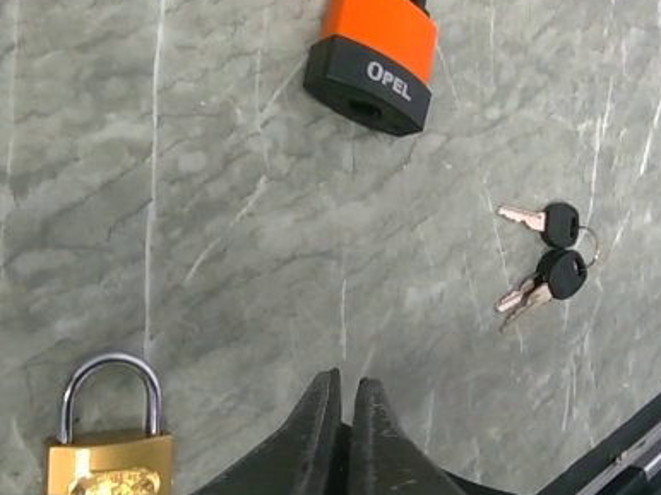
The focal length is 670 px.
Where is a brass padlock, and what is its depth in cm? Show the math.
Location: (122, 465)
Endpoints: (60, 427), (160, 427)
Size in the image = 160 - 60 = 100 px
Real size ~ 3.0 cm
Distance = focal length * real size / size in the image = 670 * 3.0 / 100 = 20.1 cm
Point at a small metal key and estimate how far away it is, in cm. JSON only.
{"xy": [560, 276], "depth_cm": 32.2}
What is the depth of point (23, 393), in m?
0.19
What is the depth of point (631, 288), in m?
0.38
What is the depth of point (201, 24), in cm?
21.2
